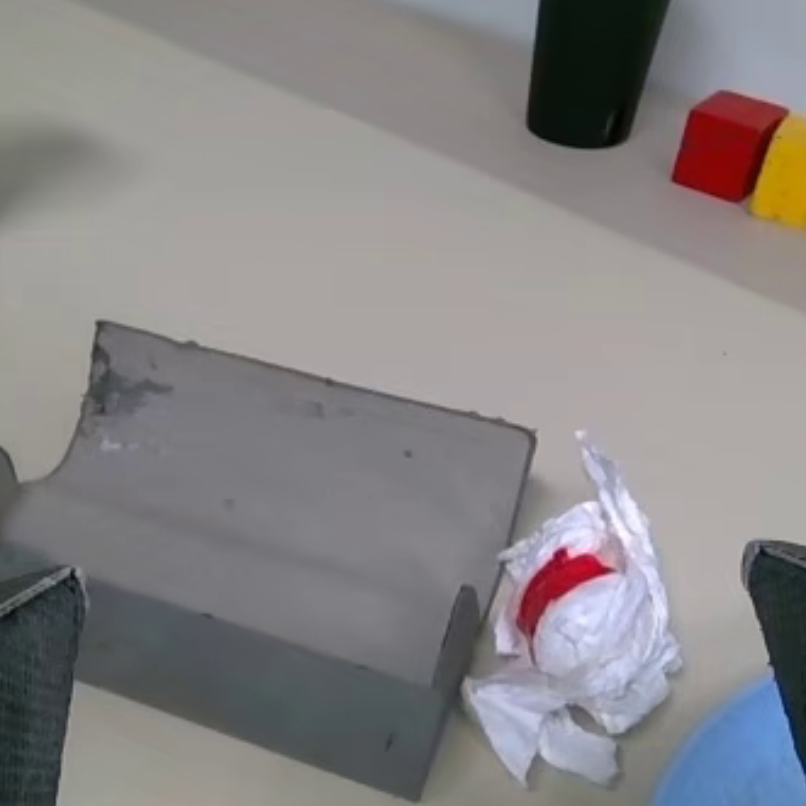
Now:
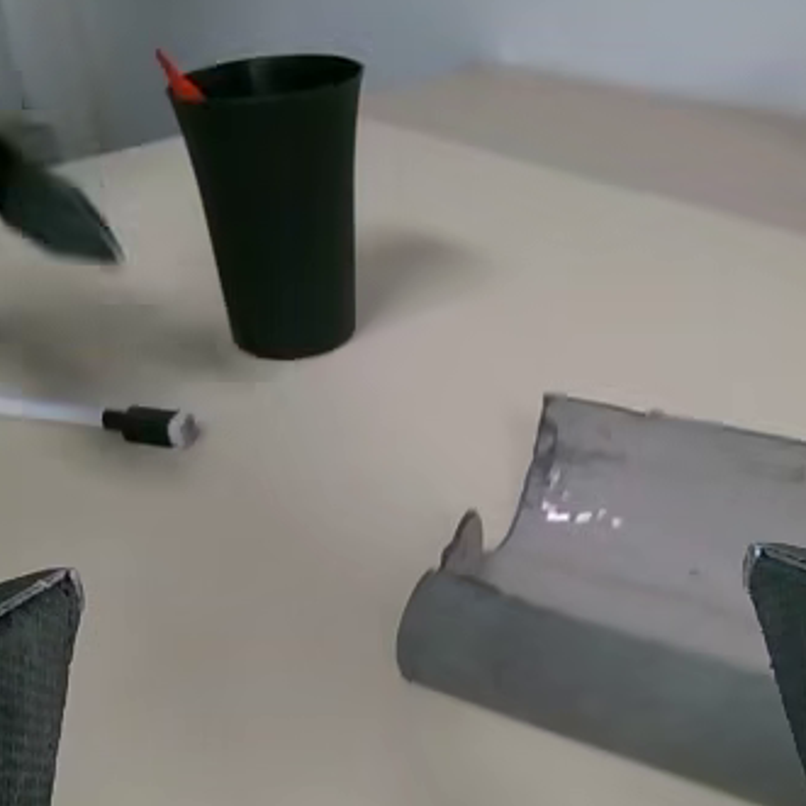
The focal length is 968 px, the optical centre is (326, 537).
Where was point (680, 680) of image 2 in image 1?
[133, 620]
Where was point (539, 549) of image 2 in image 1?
[82, 480]
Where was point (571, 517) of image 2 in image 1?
[122, 446]
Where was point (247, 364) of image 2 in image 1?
out of view
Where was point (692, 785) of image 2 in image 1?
[159, 716]
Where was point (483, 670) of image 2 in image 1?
out of view
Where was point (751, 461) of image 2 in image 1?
[280, 395]
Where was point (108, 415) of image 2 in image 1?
out of view
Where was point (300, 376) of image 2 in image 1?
out of view
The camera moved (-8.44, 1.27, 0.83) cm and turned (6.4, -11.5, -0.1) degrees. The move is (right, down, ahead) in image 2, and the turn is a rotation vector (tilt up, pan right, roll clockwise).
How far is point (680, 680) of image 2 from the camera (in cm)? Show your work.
Same point in image 1: (133, 620)
Lens distortion: small
Without the rotation = (133, 620) rotated by (-6.4, 11.5, 0.1) degrees = (328, 728)
Shift in x = 328 - 680 = -352 px
Pixels from centre = 328 - 326 = 2 px
Depth = (focal length × move right - pixels from centre × move ahead) / shift = (968 × (-8.44) - 2 × 0.83) / (-352) = (-8169.92 - 1.66) / (-352) = -8171.58 / (-352) = 23.2 cm
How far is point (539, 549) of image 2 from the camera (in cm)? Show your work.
Same point in image 1: (82, 480)
Lens distortion: small
Without the rotation = (82, 480) rotated by (-6.4, 11.5, 0.1) degrees = (281, 588)
Shift in x = 281 - 539 = -258 px
Pixels from centre = 281 - 326 = -45 px
Depth = (focal length × move right - pixels from centre × move ahead) / shift = (968 × (-8.44) - (-45) × 0.83) / (-258) = (-8169.92 - (-37.35)) / (-258) = -8132.57 / (-258) = 31.5 cm
